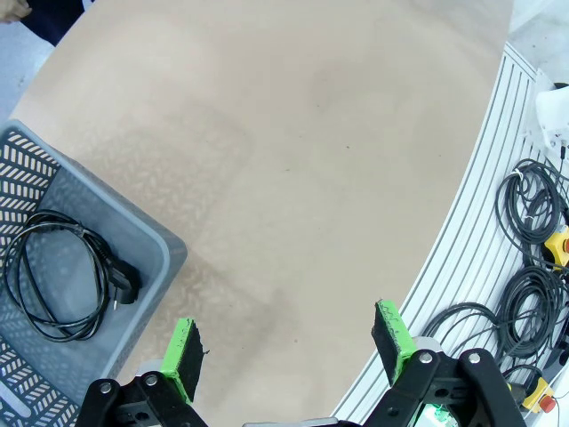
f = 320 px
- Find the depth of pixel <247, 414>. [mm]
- The z-distance from the camera to pixel <247, 414> is 351 millimeters.
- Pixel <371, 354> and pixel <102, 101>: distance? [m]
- The straight-line distance between pixel <371, 354> and pixel <102, 101> is 0.467 meters.
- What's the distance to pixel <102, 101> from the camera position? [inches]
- Along the camera's viewing axis, pixel <102, 101> is 13.6 inches out.
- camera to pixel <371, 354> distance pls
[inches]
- Pixel <371, 354> has a depth from the camera of 14.6 inches.
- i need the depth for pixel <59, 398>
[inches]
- From where the picture was taken, pixel <59, 398> is about 11.9 inches away.
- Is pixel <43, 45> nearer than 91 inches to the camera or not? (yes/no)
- yes
